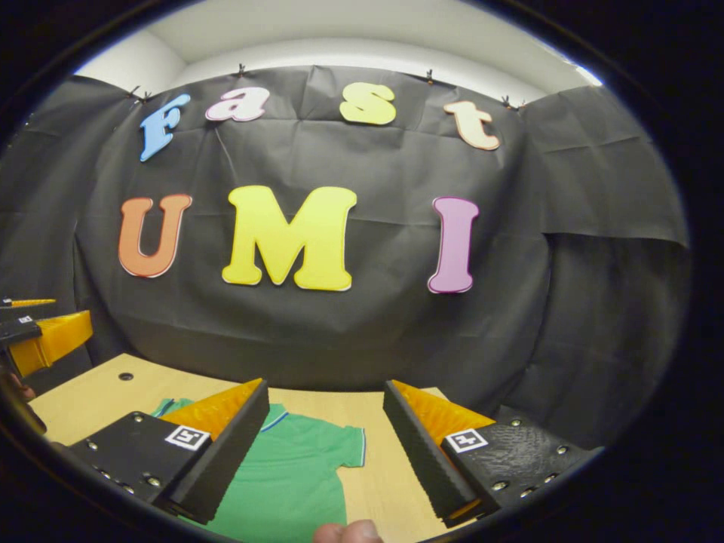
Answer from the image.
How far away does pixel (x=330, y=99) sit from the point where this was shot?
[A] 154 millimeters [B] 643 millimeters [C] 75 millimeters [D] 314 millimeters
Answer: [B]
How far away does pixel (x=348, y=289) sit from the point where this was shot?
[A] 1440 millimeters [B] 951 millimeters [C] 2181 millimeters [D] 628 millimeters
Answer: [D]
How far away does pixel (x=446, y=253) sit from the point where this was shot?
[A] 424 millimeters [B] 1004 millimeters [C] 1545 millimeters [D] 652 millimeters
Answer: [D]
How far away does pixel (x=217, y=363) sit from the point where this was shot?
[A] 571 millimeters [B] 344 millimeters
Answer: [A]
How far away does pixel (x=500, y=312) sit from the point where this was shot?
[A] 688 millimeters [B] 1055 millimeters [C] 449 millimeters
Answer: [A]
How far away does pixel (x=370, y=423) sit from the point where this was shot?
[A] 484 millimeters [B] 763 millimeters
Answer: [A]
